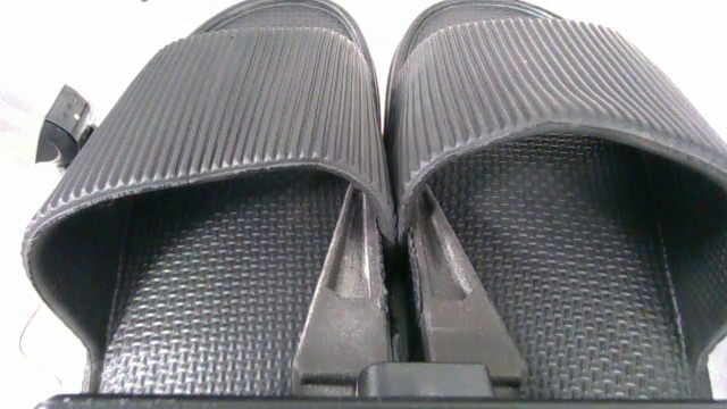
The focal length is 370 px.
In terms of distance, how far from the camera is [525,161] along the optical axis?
12.5 centimetres

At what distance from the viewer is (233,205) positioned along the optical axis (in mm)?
120

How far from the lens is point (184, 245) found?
0.107 meters

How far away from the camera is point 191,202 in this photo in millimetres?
118

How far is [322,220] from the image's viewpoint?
112 mm

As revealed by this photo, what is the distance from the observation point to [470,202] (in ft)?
0.384

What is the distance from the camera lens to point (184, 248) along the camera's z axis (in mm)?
106

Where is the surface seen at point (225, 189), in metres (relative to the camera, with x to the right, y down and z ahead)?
(-0.045, -0.005, 0.121)

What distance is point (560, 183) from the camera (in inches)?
4.78

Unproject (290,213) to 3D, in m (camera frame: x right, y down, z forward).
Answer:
(-0.022, 0.003, 0.116)
